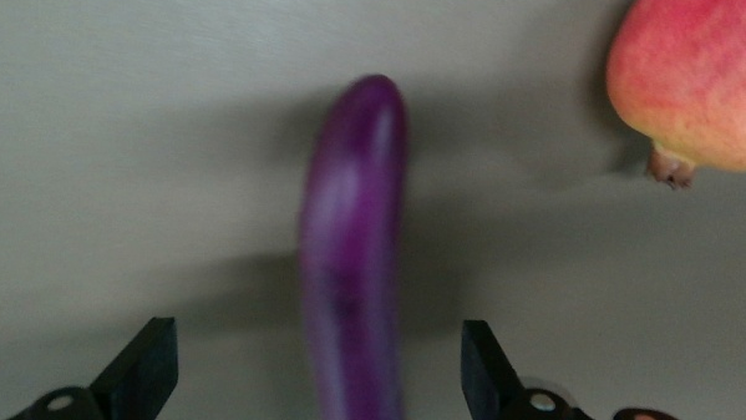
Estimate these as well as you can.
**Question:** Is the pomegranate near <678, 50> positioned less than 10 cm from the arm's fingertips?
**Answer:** no

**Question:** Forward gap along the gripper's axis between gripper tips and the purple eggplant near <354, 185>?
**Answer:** 2.1 cm

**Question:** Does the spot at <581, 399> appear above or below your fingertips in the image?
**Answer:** below

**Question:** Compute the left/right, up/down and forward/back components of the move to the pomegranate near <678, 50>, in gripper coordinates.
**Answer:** right: 12.6 cm / up: 9.5 cm / forward: 1.4 cm

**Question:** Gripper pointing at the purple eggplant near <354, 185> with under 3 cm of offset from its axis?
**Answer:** no

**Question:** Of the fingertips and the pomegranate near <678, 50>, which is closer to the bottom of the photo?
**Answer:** the fingertips

